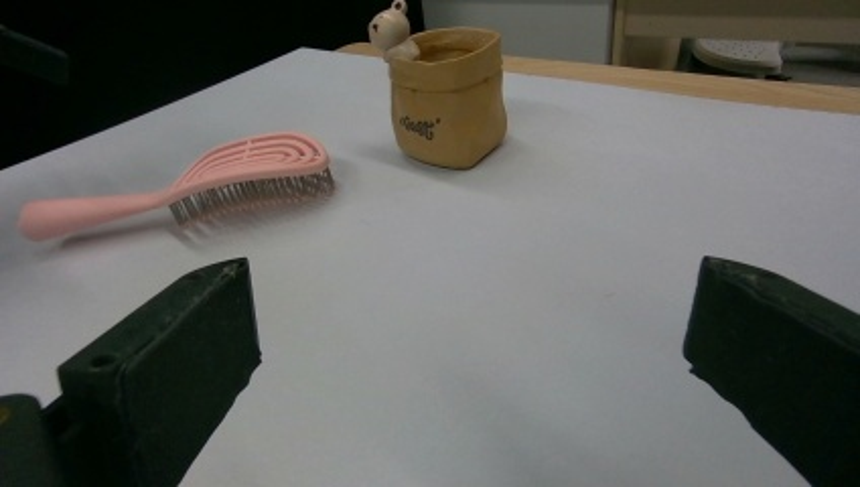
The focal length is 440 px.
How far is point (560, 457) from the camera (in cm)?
15.3
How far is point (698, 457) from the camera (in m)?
0.145
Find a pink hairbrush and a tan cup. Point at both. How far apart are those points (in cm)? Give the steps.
Pink hairbrush: at (264, 169), depth: about 29.0 cm
Tan cup: at (449, 116), depth: about 28.7 cm
Gap in the image plane: about 12.6 cm
Depth gap = 29.0 - 28.7 = 0.3 cm
Total distance = sqrt(gap in the image plane^2 + depth gap^2) = sqrt(12.6^2 + 0.3^2) = 12.6 cm
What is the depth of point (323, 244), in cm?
27.4
